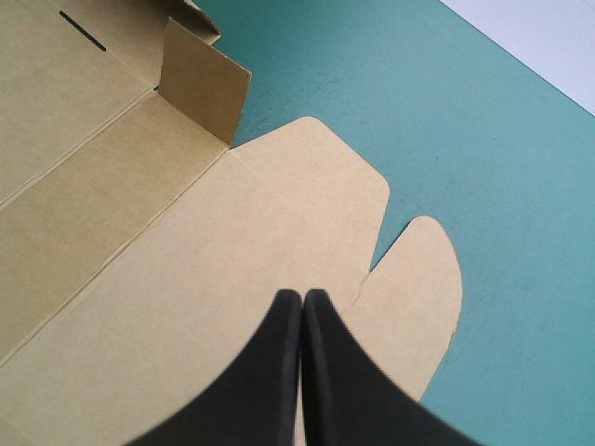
farther target (point (22, 41), point (556, 186)): point (556, 186)
depth to point (198, 418) (inches): 2.6
camera range to point (81, 32) (inches): 17.7
